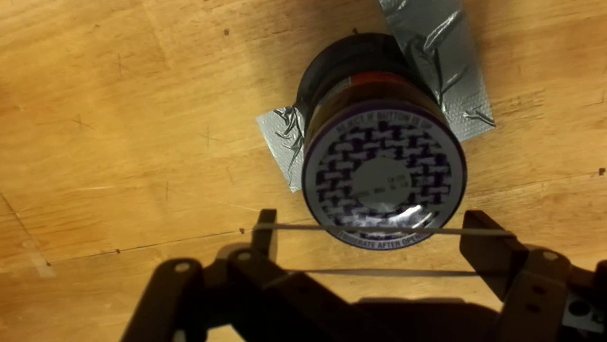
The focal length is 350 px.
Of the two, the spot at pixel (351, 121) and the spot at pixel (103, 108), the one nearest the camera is the spot at pixel (351, 121).
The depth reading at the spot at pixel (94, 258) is 36.3 centimeters.
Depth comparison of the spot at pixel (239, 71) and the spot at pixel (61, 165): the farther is the spot at pixel (61, 165).
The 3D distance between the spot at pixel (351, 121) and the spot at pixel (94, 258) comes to 34.2 centimeters.
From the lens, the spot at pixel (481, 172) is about 27.6 centimeters away.
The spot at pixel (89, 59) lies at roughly 27.2 centimeters from the camera.
